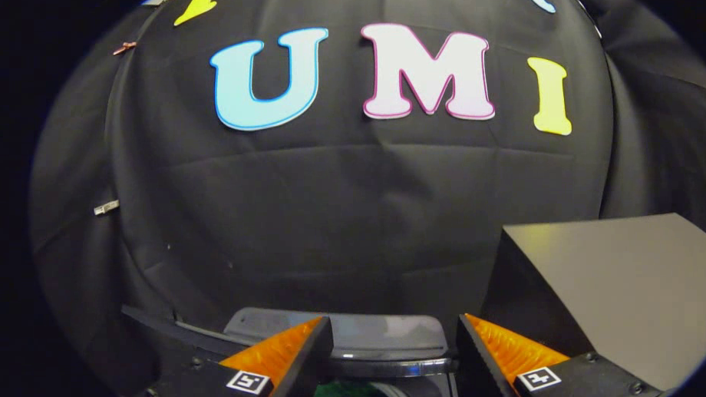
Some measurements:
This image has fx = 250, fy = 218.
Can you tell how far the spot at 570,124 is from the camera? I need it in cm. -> 53.7 cm
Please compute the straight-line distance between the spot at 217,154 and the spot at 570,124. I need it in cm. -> 104.2 cm
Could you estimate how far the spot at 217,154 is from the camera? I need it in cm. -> 59.6 cm
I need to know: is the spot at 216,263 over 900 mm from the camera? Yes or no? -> no
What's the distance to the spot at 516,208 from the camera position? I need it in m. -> 0.608 m
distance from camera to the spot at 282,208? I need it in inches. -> 24.7 in
